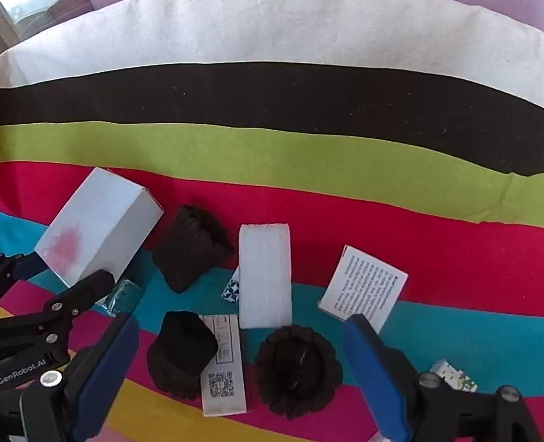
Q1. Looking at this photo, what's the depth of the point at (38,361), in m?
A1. 0.115m.

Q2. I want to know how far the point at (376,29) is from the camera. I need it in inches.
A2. 4.9in.

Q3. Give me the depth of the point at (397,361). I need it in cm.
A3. 8.0cm.

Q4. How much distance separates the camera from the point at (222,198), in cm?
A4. 21.9cm.

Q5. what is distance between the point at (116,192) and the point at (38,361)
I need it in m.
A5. 0.126m.

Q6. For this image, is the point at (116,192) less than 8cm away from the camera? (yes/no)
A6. No.

